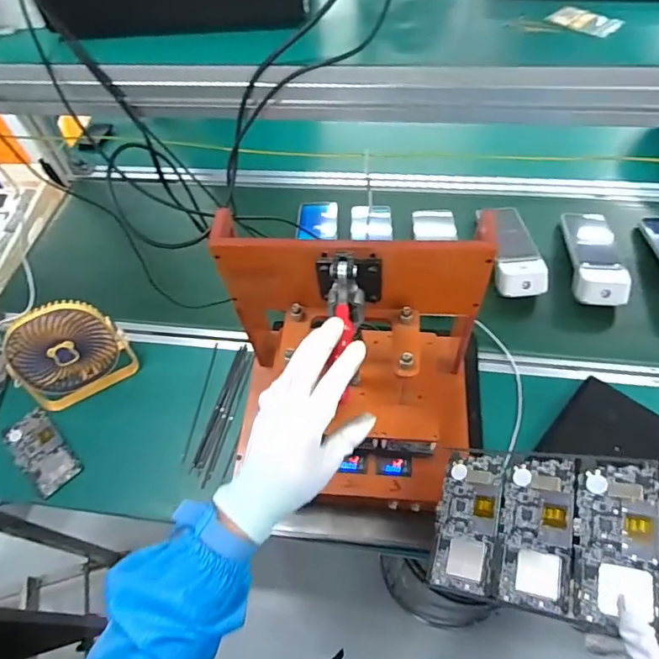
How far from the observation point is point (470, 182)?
3.793 ft

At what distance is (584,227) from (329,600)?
1135 millimetres

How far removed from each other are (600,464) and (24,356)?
797 mm

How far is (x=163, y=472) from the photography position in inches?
29.45

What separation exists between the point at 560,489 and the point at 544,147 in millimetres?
1033

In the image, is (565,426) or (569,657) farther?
(569,657)

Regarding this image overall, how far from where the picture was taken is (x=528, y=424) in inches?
29.53

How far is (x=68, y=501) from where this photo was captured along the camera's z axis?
0.74 meters

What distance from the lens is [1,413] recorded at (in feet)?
2.69

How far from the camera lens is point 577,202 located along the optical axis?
1.03 meters

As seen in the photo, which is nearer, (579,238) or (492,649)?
(579,238)

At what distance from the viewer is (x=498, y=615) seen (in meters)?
1.21

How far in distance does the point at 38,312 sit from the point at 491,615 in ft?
4.02

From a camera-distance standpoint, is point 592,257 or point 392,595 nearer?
point 592,257

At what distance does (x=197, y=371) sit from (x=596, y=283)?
70.2 cm

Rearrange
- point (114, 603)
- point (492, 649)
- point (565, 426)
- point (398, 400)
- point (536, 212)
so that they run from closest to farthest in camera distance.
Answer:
point (114, 603) < point (398, 400) < point (565, 426) < point (536, 212) < point (492, 649)

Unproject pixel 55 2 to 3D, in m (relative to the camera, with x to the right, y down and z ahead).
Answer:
(-0.281, -0.334, 0.503)

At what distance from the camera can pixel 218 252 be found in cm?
52.4

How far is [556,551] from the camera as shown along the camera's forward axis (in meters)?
0.49

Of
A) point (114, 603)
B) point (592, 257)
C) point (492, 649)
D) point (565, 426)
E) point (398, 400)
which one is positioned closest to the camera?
point (114, 603)

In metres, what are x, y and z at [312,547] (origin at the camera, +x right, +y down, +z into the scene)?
(-0.048, 0.603, 1.339)

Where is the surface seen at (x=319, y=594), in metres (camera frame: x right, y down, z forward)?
(-0.027, 0.732, 1.335)

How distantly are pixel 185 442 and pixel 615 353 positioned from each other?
76.7cm
